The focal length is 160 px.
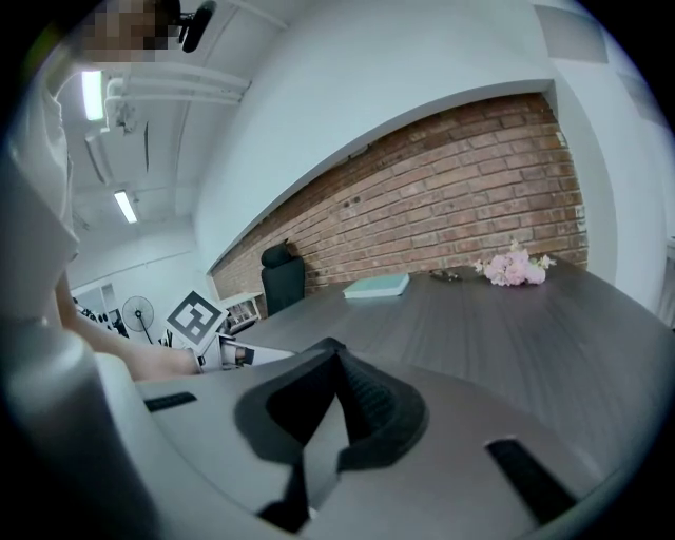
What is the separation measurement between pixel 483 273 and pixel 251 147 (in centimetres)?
165.9

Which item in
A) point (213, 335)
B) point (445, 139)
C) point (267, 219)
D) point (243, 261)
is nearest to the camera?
point (213, 335)

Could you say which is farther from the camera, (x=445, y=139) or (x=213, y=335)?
(x=445, y=139)

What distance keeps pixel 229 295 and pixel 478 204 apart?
365.1cm

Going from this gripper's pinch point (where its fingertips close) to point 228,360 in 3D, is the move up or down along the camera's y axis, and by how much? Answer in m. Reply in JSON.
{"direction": "down", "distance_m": 0.062}

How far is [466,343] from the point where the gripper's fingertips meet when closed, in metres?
0.277

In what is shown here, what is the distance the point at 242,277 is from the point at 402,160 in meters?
2.283

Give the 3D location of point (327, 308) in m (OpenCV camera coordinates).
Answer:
(-0.050, 0.153, 0.626)

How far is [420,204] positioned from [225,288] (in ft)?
11.588

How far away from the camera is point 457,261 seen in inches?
23.90

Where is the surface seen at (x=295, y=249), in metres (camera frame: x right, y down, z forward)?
(-0.340, -0.162, 1.191)

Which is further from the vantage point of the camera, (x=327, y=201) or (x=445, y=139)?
(x=327, y=201)

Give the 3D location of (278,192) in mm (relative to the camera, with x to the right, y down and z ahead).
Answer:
(-399, -510, 942)

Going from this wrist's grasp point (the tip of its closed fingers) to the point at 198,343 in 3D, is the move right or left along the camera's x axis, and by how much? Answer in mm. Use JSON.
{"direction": "left", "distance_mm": 155}

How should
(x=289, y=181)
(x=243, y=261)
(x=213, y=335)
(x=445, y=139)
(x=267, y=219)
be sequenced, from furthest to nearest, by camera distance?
(x=243, y=261), (x=267, y=219), (x=289, y=181), (x=445, y=139), (x=213, y=335)

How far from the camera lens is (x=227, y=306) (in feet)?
4.774

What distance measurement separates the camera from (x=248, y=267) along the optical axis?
71.58 inches

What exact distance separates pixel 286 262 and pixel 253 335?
25.92 inches

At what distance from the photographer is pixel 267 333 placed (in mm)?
532

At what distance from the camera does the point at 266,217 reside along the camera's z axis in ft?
4.339

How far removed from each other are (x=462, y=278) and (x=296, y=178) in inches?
37.27

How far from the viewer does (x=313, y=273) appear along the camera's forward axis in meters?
1.147

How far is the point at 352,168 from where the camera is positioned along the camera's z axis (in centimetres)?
76.5

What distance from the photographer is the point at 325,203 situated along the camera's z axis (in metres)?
0.925

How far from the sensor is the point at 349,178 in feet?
2.602

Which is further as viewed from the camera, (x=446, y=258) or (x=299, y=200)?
(x=299, y=200)

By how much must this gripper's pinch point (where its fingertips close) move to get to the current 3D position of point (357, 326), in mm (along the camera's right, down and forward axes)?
(54, 102, 320)
